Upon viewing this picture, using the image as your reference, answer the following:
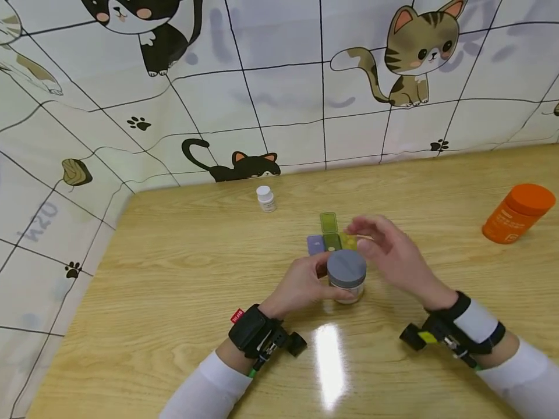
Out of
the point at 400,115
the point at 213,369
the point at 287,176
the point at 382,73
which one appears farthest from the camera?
the point at 287,176

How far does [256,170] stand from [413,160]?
0.349 meters

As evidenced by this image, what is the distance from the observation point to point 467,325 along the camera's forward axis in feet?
0.893

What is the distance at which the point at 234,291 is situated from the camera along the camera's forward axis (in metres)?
0.476

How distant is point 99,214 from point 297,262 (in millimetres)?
441

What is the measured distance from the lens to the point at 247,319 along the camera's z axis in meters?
0.349

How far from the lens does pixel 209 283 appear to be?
0.492 meters

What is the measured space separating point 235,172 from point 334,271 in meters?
0.376

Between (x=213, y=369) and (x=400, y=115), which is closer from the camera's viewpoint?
(x=213, y=369)

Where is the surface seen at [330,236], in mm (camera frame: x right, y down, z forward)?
(92, 54, 496)

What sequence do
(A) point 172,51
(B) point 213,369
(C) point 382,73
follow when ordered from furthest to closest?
(C) point 382,73 > (A) point 172,51 > (B) point 213,369

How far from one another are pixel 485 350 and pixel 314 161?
454mm

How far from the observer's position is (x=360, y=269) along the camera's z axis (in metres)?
0.355

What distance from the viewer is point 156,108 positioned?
0.461 m

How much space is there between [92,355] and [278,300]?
1.099 ft

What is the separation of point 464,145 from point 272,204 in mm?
410

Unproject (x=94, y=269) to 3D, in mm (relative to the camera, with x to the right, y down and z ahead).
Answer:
(-360, 130, 549)

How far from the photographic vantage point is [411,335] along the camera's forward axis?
0.332m

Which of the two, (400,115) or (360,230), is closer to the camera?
(360,230)

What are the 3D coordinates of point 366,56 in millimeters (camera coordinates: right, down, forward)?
(126, -248, 401)

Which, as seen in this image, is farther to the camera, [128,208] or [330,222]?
[128,208]

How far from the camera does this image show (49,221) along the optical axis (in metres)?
0.477

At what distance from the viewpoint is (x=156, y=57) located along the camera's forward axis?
14.63 inches
